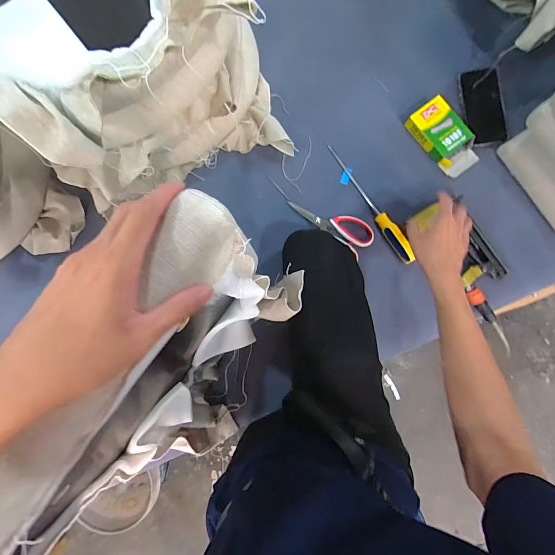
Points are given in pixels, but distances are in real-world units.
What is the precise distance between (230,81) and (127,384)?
0.500m

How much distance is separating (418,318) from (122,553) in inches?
63.60

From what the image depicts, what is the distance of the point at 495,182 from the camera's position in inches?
26.01

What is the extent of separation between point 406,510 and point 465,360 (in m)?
0.212

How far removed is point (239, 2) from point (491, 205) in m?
0.606

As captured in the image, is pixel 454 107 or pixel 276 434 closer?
pixel 276 434

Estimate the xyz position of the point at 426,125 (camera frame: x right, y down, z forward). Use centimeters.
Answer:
(30.4, -31.3, 65.6)

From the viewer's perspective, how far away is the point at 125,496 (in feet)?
4.099

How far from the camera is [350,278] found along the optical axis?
0.566m

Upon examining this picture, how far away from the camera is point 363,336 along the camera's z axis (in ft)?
1.808

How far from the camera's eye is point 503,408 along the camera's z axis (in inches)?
15.26

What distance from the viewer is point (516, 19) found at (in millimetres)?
642

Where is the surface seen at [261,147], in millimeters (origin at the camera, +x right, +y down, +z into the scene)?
(-36, -284, 690)

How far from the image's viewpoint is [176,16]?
375mm

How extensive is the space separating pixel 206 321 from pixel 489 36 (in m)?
0.857

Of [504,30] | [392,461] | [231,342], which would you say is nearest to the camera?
[392,461]

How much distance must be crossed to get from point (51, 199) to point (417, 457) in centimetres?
154.1

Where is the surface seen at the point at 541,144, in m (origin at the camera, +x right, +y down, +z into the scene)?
(0.493, -0.250, 0.608)

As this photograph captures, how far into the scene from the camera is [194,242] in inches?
9.00

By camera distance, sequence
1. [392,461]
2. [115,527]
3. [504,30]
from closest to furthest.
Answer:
[392,461]
[504,30]
[115,527]

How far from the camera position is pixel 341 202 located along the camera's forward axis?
2.247 ft

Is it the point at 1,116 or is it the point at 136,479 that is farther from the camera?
the point at 136,479

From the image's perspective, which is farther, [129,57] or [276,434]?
[276,434]
